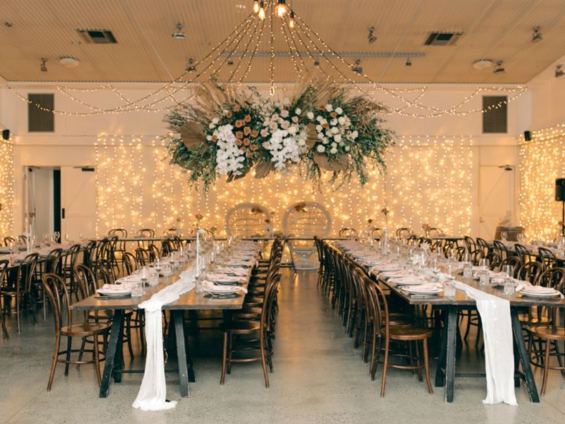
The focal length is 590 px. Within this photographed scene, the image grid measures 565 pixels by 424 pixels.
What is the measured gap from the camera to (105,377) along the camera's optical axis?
179 inches

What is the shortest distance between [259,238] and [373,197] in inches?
149

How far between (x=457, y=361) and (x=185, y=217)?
1061 centimetres

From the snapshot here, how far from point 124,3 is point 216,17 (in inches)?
60.0

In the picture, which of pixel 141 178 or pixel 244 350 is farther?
pixel 141 178

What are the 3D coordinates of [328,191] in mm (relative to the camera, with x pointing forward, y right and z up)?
(15064, 1162, 530)

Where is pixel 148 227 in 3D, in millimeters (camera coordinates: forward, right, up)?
(15168, -3419, -385)

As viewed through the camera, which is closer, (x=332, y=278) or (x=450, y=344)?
(x=450, y=344)

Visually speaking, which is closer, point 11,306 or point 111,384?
point 111,384

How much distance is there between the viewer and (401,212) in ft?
49.9

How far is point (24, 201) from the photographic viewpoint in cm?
1522

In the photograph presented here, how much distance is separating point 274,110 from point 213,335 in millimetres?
3012

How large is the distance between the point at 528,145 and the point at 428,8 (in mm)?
6632

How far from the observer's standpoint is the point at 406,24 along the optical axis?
34.0 feet

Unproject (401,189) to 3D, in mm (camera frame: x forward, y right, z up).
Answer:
(15231, 3085, 593)

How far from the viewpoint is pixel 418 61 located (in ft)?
41.6

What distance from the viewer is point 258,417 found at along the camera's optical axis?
4.10 meters

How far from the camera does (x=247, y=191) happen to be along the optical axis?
49.4 feet

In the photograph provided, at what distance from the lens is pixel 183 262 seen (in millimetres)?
7072

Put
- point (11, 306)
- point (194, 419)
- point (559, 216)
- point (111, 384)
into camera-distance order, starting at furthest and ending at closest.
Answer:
point (559, 216) > point (11, 306) > point (111, 384) > point (194, 419)

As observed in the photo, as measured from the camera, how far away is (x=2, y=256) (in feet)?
27.4

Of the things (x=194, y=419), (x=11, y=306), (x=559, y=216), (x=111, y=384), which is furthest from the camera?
(x=559, y=216)

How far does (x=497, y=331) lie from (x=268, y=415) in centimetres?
182
